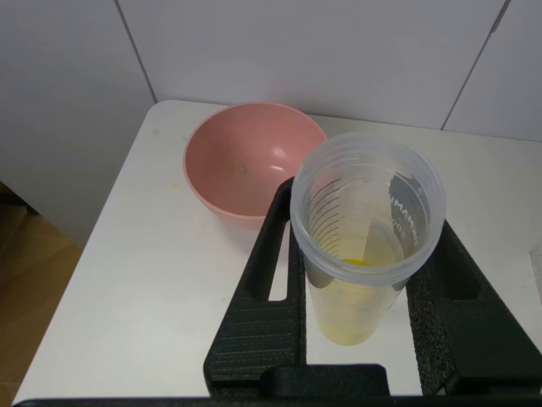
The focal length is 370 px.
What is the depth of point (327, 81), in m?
0.455
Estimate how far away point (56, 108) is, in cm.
54.3
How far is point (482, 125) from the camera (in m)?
0.494
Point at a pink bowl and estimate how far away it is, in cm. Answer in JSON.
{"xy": [249, 146], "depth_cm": 43.6}
